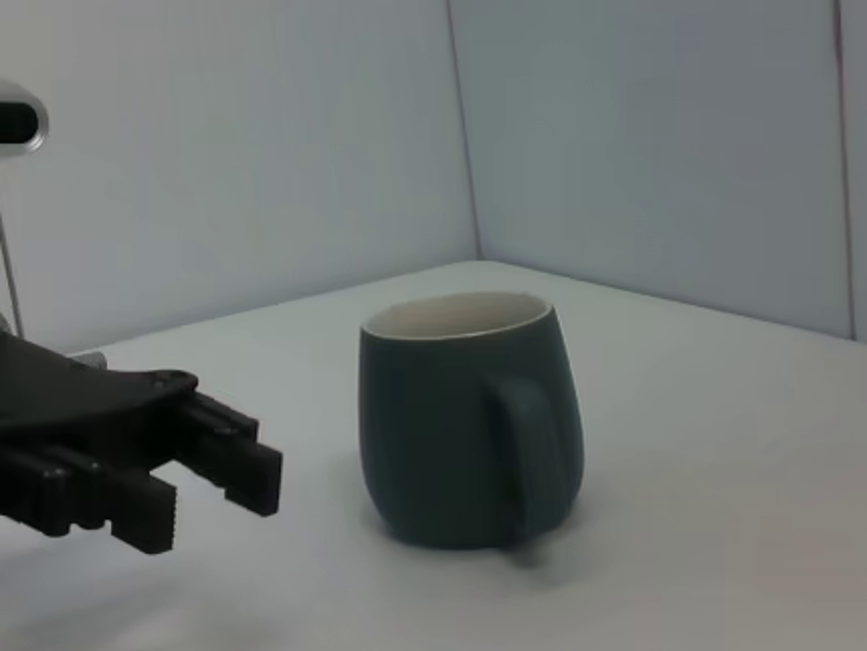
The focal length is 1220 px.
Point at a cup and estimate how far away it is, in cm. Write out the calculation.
Position in the image: (467, 401)
Edges: (361, 429), (579, 413)
Size in pixels = sqrt((579 - 361)**2 + (429 - 413)**2) = 219 px
Real size ~ 9.0 cm
Depth = focal length * real size / size in pixels = 1220 * 9.0 / 219 = 50.1 cm
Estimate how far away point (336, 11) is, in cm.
97.2
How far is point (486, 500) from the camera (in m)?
0.485
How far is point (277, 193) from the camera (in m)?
0.968
